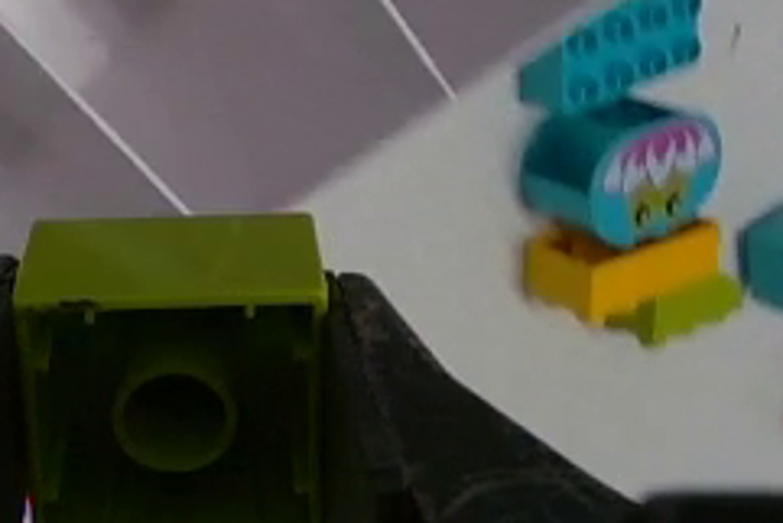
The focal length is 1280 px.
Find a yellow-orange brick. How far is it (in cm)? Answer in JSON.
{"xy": [592, 277], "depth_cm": 41.7}
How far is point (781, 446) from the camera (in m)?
0.563
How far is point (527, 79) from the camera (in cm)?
41.5
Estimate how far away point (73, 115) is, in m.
0.240
